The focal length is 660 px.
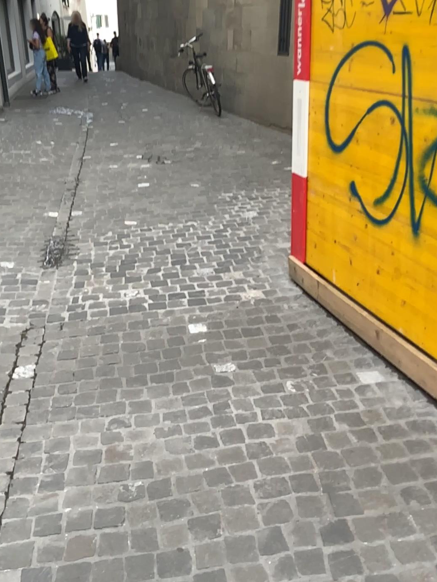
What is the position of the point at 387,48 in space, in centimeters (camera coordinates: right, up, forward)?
(68, 97, 263)

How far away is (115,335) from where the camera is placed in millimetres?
3375

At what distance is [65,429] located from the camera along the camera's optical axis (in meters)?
2.64

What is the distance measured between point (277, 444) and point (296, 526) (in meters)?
0.41

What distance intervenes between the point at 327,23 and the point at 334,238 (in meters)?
1.05

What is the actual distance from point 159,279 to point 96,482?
6.06ft

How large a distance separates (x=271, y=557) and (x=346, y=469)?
0.48 m

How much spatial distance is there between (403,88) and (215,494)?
1.68 meters

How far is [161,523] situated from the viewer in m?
2.14

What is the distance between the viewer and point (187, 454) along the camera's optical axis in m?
2.46

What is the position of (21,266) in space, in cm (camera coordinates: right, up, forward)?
(-128, 16, 429)

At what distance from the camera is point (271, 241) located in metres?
4.57

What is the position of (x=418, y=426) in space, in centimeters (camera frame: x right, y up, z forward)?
(75, -51, 253)

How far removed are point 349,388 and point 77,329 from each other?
4.76 feet

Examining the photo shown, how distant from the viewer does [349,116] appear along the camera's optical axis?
9.97ft

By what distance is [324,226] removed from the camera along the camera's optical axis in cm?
348

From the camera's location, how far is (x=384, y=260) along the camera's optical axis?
9.72 ft

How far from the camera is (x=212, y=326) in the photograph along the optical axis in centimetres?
342
